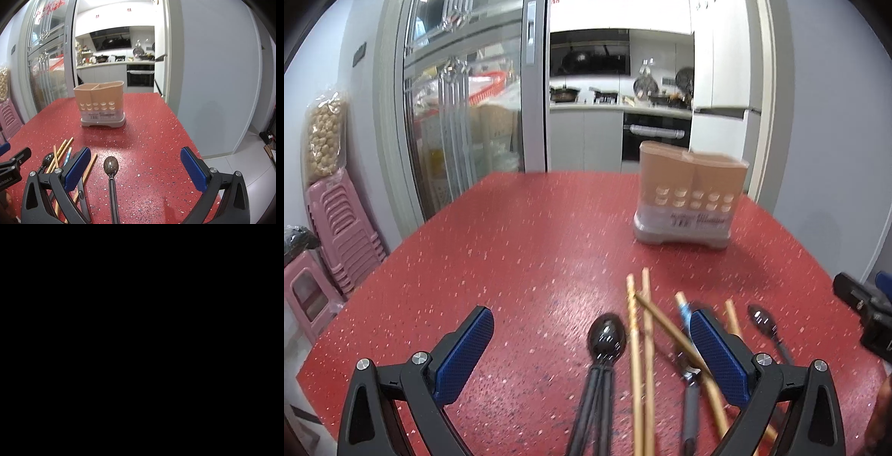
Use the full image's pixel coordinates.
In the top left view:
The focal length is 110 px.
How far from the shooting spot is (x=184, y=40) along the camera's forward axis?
0.382m

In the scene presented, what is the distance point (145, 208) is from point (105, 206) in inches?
2.57

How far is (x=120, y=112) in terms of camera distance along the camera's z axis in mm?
310

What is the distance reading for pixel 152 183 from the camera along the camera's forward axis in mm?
165

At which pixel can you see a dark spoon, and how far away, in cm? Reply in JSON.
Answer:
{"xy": [111, 166], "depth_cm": 19.8}

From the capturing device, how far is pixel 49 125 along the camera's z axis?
0.331 meters

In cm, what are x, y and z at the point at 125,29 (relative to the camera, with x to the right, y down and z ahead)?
(-18.9, -177.0, 156.9)

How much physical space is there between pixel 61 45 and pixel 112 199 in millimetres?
902

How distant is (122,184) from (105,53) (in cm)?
265.7

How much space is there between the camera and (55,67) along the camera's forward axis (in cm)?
65.4

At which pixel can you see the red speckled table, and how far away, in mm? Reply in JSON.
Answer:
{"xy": [146, 130], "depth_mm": 311}

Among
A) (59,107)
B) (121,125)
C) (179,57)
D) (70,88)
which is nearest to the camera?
(121,125)

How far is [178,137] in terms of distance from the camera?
279 mm

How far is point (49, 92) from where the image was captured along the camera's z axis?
2.230 ft

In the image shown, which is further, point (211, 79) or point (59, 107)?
point (59, 107)

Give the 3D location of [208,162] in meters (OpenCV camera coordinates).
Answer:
(0.691, 0.417, 0.761)

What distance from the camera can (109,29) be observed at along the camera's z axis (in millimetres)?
1553

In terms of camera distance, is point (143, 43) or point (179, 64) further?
point (143, 43)

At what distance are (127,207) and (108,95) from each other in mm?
255
